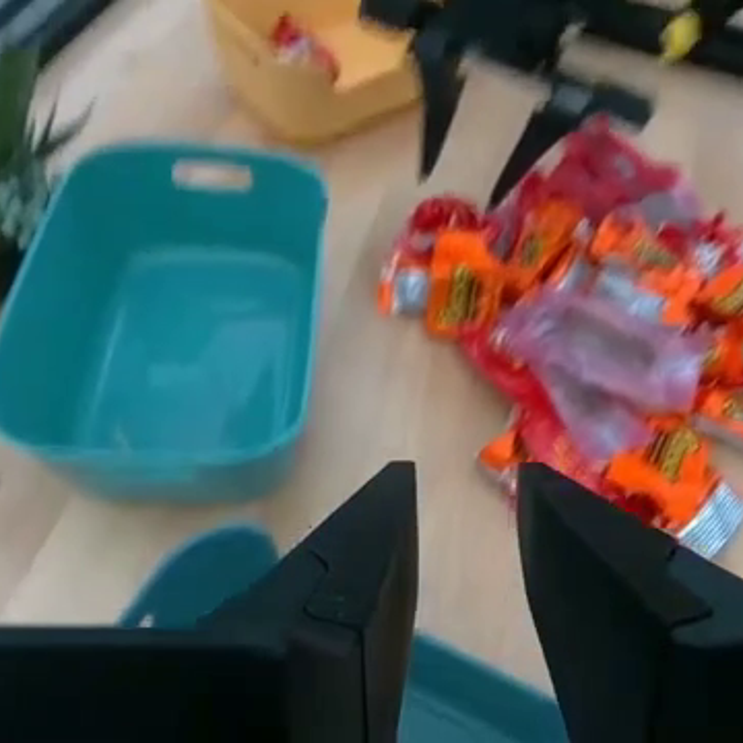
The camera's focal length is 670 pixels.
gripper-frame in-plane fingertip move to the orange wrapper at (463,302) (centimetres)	right: 2, down: 4
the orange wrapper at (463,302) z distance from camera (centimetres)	42
